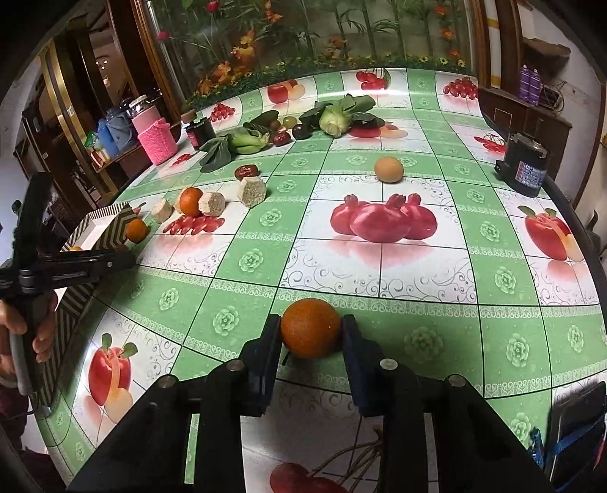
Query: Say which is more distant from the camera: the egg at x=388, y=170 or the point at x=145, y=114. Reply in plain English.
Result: That's the point at x=145, y=114.
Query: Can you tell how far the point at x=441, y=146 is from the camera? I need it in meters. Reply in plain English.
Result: Its depth is about 0.248 m.
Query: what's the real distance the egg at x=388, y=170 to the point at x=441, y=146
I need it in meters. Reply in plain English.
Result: 0.133 m
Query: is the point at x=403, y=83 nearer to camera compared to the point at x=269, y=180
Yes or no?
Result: No.
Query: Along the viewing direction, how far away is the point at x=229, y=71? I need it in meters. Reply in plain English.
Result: It's roughly 0.903 m from the lens.
